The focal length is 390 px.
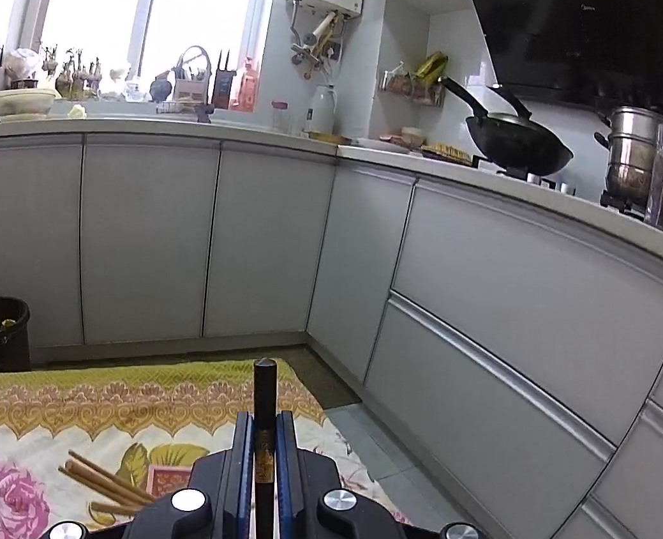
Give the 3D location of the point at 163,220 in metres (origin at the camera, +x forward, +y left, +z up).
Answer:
(1.080, 0.487, 0.157)

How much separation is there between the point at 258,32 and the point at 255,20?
0.260 feet

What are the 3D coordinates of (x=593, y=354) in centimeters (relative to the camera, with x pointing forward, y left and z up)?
(60.7, -49.8, -13.2)

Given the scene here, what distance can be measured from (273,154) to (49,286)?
2.616ft

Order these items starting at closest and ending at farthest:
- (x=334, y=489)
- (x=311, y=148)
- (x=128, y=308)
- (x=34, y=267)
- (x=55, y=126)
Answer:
(x=334, y=489) → (x=55, y=126) → (x=34, y=267) → (x=128, y=308) → (x=311, y=148)

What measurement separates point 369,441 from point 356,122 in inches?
51.06

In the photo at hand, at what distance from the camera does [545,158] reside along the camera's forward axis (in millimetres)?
959

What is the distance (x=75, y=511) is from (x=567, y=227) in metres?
0.914

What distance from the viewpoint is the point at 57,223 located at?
2.966 feet

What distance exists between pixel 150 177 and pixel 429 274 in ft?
2.638

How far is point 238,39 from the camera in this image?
1619 mm

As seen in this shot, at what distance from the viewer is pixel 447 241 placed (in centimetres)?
93.7

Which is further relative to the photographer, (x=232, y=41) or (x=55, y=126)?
(x=232, y=41)

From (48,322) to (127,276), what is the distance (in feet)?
0.971

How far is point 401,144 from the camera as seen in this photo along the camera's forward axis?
1.609 metres

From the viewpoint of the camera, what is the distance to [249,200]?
1209 mm

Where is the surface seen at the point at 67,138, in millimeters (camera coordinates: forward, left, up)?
(855, 687, 387)

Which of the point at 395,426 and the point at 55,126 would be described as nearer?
the point at 55,126

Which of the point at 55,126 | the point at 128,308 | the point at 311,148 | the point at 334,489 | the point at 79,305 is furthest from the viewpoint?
the point at 311,148

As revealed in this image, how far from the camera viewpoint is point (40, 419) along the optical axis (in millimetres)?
434

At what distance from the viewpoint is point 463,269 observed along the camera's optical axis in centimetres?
89.5

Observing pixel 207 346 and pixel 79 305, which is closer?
pixel 79 305

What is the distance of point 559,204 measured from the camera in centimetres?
66.1
